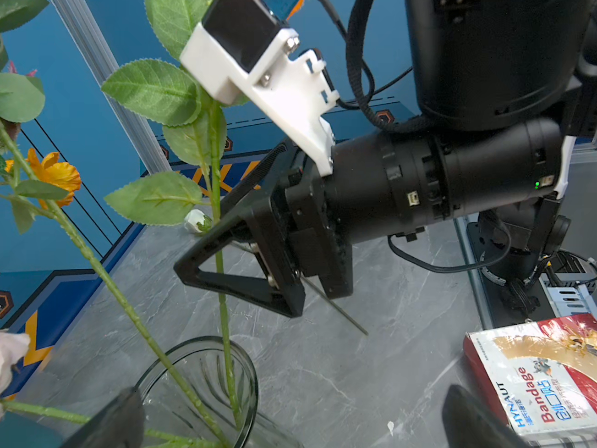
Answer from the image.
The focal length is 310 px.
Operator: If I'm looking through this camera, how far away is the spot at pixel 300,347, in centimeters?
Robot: Its depth is about 45.3 cm.
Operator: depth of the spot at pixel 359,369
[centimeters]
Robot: Around 41.1 cm.
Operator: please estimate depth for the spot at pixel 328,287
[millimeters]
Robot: Estimated at 164 mm.
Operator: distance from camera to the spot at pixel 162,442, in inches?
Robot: That's 8.4 in.
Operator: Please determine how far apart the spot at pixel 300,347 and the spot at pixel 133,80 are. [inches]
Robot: Around 15.1 in, point to point.
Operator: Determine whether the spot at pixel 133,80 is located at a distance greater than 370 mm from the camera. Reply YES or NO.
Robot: NO
